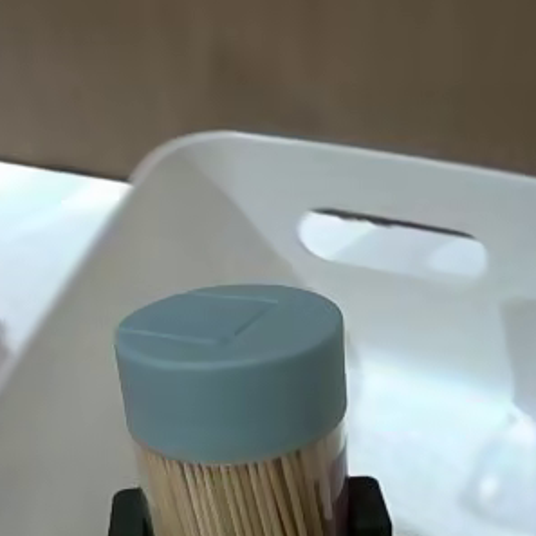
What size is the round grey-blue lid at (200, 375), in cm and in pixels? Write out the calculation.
Physical size ~ 4.4 cm
Edges: (120, 379), (344, 369)
Size in pixels = sqrt((344 - 120)**2 + (379 - 369)**2) = 224 px
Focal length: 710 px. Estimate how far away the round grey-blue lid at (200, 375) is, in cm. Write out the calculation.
Distance = focal length * physical size / size in pixels = 710 * 4.4 / 224 = 13.9 cm
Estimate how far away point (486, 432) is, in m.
0.33
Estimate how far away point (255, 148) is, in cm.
30.0
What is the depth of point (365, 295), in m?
0.34
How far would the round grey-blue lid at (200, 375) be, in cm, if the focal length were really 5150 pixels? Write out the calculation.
Distance = focal length * physical size / size in pixels = 5150 * 4.4 / 224 = 101.2 cm
